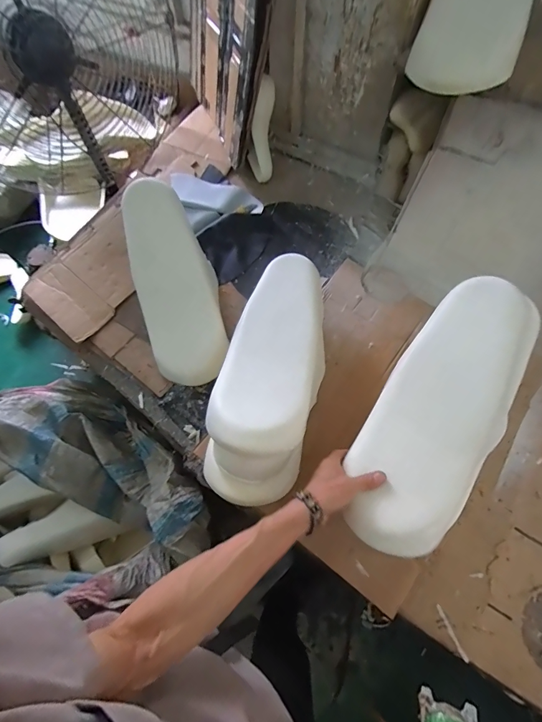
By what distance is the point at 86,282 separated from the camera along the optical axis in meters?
0.910

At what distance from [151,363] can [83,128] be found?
786 millimetres

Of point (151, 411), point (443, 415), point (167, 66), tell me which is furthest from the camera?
point (167, 66)

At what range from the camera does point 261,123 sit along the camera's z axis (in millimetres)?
910

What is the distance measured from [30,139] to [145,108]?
39.4 cm

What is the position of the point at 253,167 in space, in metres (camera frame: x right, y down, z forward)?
(-0.051, -0.552, 0.985)

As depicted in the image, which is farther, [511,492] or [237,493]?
[511,492]

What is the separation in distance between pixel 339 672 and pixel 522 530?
2.962 ft

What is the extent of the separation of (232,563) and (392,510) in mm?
235

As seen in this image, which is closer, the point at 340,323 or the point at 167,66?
the point at 340,323

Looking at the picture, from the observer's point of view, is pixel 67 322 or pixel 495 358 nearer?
pixel 495 358

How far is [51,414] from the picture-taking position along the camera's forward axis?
2.949ft

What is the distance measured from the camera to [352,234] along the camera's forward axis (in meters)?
0.917

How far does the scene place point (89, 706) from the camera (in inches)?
9.38

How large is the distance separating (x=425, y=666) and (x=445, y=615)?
796 millimetres

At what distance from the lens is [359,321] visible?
2.717 ft

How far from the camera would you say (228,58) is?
0.902 metres

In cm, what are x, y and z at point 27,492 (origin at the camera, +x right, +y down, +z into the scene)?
(-68.1, 36.7, 96.7)

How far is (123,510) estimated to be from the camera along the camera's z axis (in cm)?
89.3

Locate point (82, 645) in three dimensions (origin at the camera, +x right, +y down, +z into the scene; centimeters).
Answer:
(-15.4, 23.2, 28.2)

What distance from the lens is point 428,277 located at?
86.2 cm

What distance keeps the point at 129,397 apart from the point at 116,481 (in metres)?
0.227

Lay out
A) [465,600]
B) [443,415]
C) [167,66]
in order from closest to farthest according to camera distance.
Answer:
[443,415] → [465,600] → [167,66]
